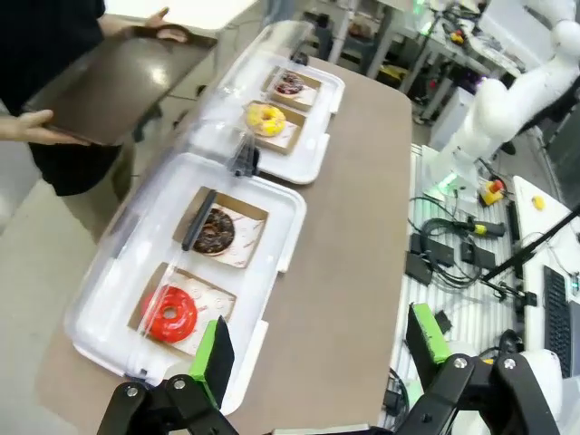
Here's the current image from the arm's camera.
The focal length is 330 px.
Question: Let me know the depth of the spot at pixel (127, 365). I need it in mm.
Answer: 440 mm.

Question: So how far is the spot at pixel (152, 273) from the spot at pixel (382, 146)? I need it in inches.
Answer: Just about 30.6 in.

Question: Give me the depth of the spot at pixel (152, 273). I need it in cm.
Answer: Around 55.7 cm.

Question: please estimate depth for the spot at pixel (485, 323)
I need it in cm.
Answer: Its depth is about 90.6 cm.

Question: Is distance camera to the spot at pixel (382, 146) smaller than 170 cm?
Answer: yes

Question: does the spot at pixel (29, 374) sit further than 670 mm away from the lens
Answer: yes

